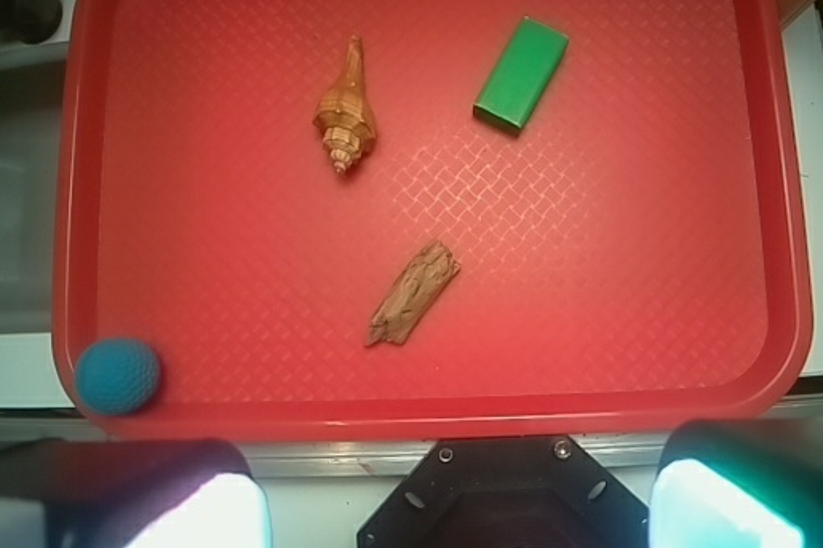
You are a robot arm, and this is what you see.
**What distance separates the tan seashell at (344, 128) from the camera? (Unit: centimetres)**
27.5 cm.

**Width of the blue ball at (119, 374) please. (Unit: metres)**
0.044 m.

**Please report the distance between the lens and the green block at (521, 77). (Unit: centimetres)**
28.8 cm.

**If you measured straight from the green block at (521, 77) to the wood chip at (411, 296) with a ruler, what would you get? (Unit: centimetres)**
13.5 cm.

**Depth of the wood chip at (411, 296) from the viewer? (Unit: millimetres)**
279 mm.

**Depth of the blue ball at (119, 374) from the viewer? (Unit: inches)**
10.6 in.

